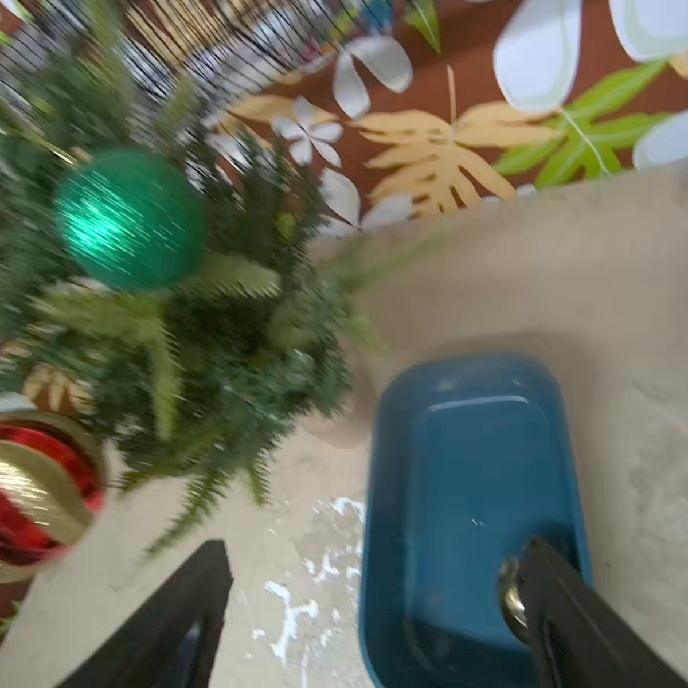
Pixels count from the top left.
what move, relative to the hand itself, reaches the green ball
Answer in meters.
Answer: 0.098 m to the left, 0.063 m up and 0.098 m forward
Is the blue bin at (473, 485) right of the gripper or left of it?
Answer: right
How far is the blue bin beyond where the jaws currently end, along the gripper axis (meters)?
Answer: around 0.204 m
